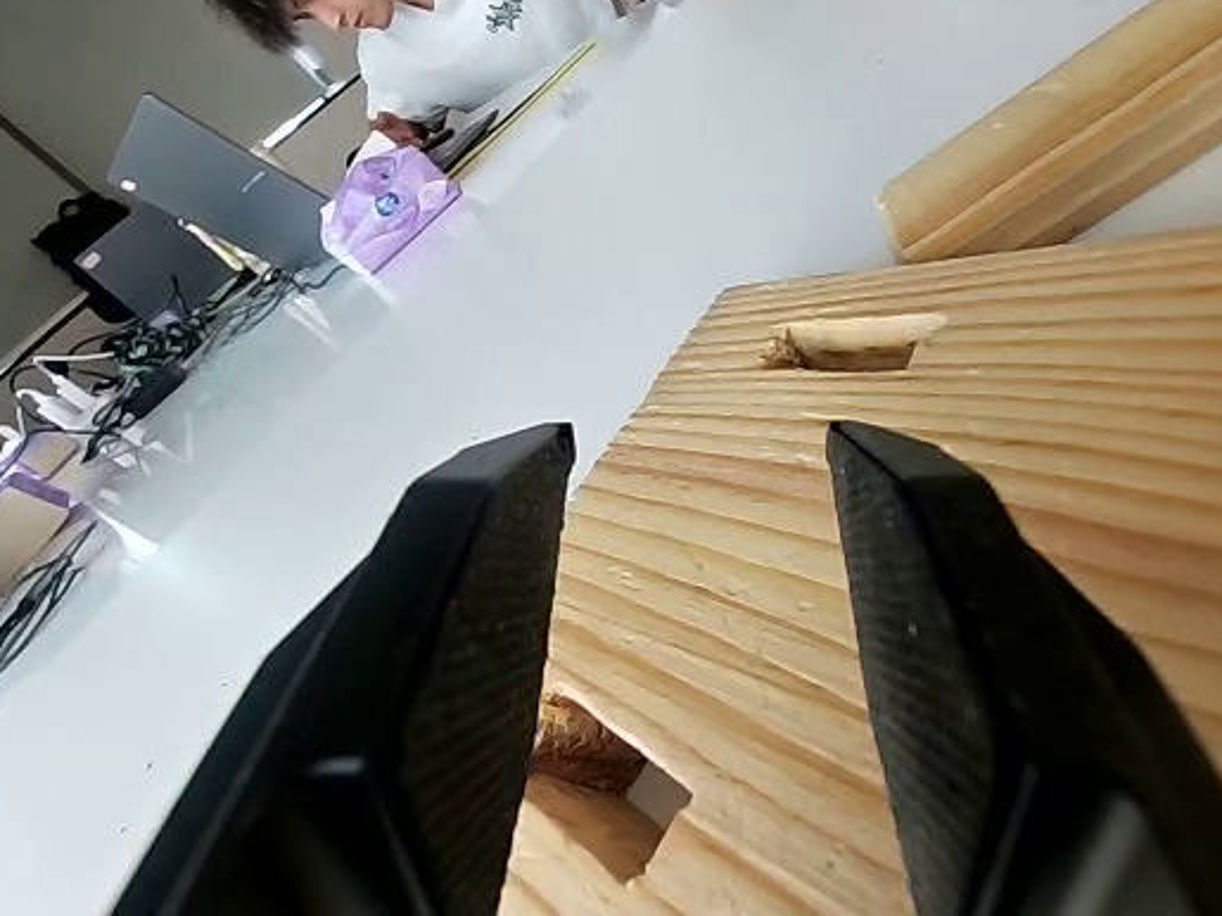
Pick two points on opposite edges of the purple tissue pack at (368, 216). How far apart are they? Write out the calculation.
Physical size ≈ 12.4 cm
Edges: (332, 253), (427, 158)
Size in the image = √((427 - 332)² + (253 - 158)²) = 134 px
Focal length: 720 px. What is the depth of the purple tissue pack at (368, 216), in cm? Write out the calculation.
Distance = focal length · physical size / size in the image = 720 · 12.4 / 134 = 66.6 cm
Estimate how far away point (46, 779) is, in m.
0.28
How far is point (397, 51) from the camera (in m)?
1.15
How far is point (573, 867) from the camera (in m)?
0.10
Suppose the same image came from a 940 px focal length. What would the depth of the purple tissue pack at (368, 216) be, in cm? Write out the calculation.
Distance = focal length · physical size / size in the image = 940 · 12.4 / 134 = 87.0 cm
